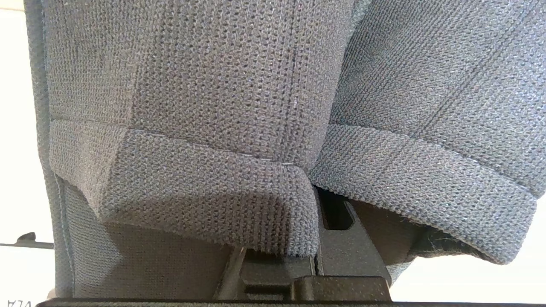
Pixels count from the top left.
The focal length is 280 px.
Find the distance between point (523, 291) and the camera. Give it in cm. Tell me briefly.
Point (523, 291) has a depth from the camera of 62.3 cm.
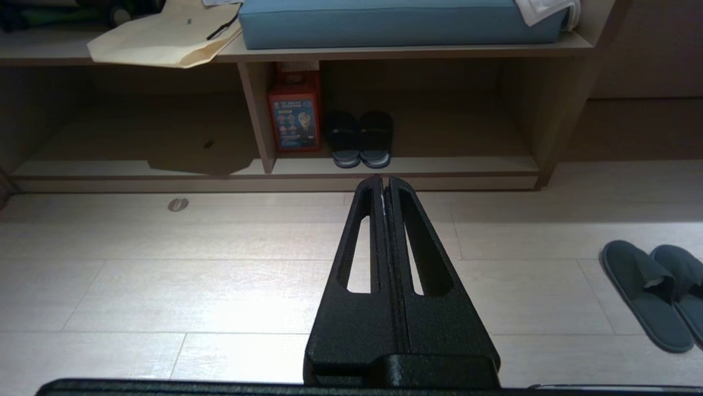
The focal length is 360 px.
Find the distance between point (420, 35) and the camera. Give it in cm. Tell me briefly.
Point (420, 35) has a depth from the camera of 78.8 cm.
